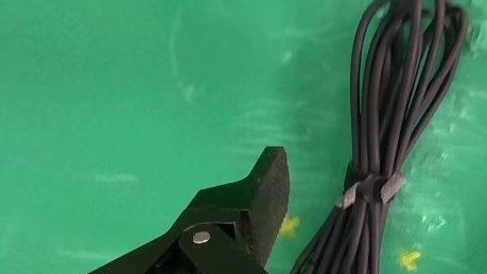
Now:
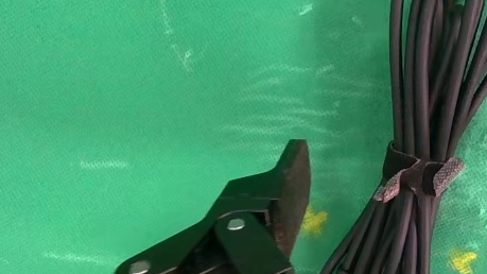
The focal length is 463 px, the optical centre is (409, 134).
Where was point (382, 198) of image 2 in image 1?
[342, 204]
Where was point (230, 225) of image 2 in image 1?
on the gripper
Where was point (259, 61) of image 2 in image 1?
[248, 95]
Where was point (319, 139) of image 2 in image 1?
[296, 159]
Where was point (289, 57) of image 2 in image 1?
[272, 93]
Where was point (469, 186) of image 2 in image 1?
[414, 197]
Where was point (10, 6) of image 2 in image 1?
[46, 49]
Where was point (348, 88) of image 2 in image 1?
[318, 118]
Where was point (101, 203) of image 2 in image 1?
[111, 209]
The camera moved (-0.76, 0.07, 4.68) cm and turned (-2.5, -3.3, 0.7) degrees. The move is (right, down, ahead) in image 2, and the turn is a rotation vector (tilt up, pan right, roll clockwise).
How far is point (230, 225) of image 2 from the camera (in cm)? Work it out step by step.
Match in image 1: it moves with the camera, so can't triangulate
Depth ~ 11.0 cm
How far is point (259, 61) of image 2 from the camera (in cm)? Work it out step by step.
Match in image 1: (248, 95)
Lens distortion: small
Without the rotation = (248, 95) rotated by (2.5, 3.3, -0.7) degrees = (276, 77)
Disparity in x = 276 - 259 = 17 px
Pixels from centre = 276 - 409 = -133 px
Depth = (focal length * move right - pixels from centre * move ahead) / disparity = (463 * (-0.76) - (-133) * 4.68) / 17 = (-351.88 - (-622.44)) / 17 = 270.56 / 17 = 15.9 cm
